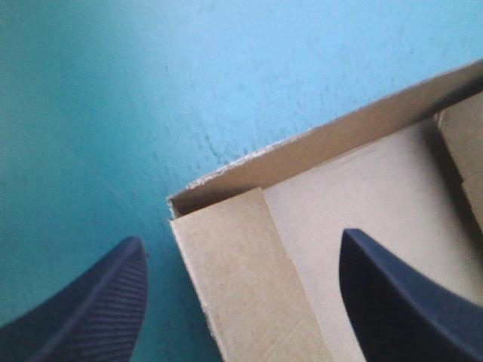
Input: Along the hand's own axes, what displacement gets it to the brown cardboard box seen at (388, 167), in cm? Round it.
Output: 13 centimetres right, 5 centimetres down, 20 centimetres forward.
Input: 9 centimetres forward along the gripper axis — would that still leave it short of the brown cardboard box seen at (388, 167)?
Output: Yep.
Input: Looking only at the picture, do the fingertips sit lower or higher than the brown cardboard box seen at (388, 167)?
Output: Lower.
